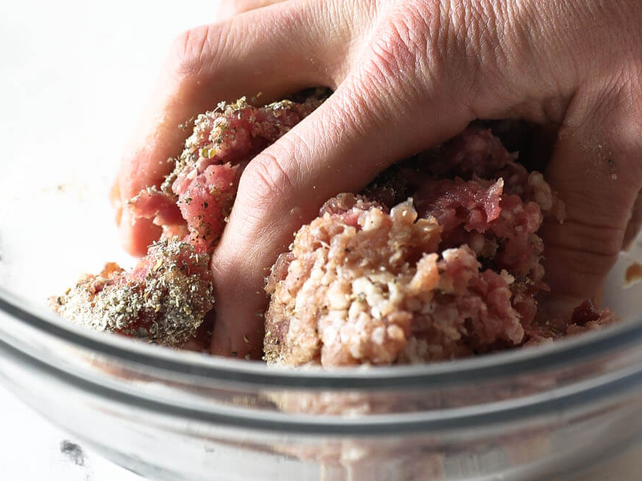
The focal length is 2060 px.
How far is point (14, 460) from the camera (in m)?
0.515
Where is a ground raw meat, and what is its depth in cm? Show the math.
Location: (352, 253)
Edge pixels: (57, 299), (608, 318)
Apparent size = √((608 - 57)² + (318 - 299)²) = 551 px
Physical size ≈ 13.0 cm
Distance = focal length × physical size / apparent size = 2060 × 13.0 / 551 = 48.6 cm
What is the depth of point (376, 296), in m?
0.457
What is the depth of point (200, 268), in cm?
50.2
